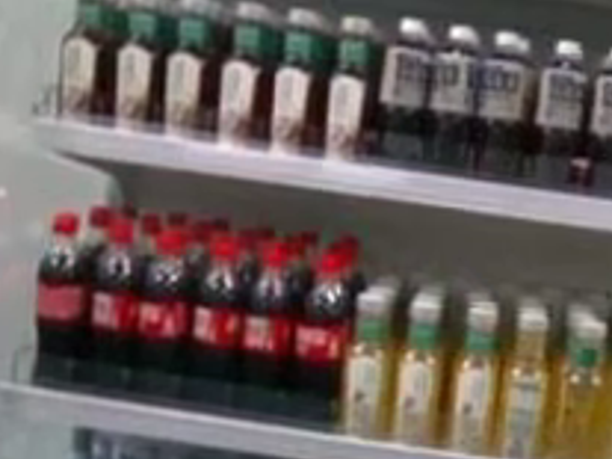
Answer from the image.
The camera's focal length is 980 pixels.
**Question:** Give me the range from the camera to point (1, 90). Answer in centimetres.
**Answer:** about 135.9 centimetres

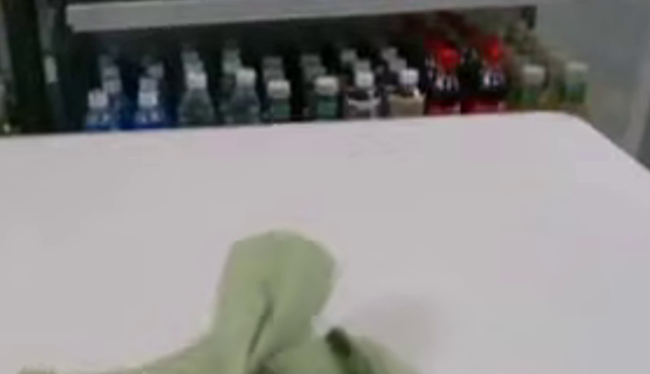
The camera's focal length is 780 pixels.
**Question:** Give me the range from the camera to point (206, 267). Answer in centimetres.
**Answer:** about 39.1 centimetres

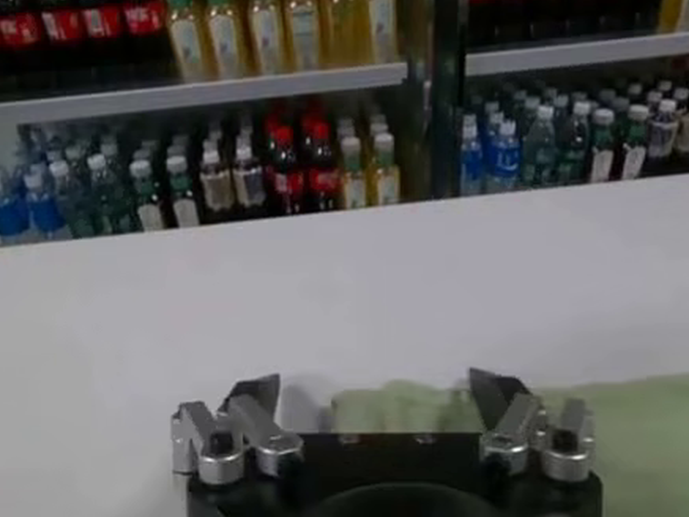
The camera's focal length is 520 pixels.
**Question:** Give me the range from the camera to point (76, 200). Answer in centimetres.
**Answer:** about 106.6 centimetres

